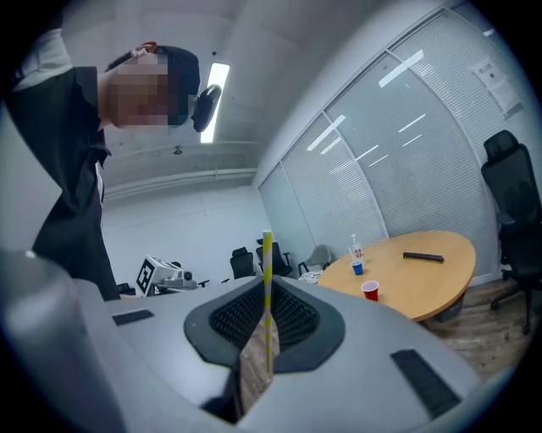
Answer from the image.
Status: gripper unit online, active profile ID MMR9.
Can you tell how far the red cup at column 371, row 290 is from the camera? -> about 0.39 meters
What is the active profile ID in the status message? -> The active profile ID is MMR9.
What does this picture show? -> It shows a wide-angle view of an office-like room with a person at the left, grey equipment in front, and a round table with a few items on it at the right.
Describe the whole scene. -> A fisheye view shows an indoor office-like room with a person in dark clothing leaning in at the left and grey and black equipment in the foreground. On the right, a round light-wood table holds a couple of small cups, a bottle and a dark bar-shaped object. Dark office chairs and panelled glass walls with blinds are around the room.
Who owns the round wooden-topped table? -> I can't tell from the photo who owns the table.
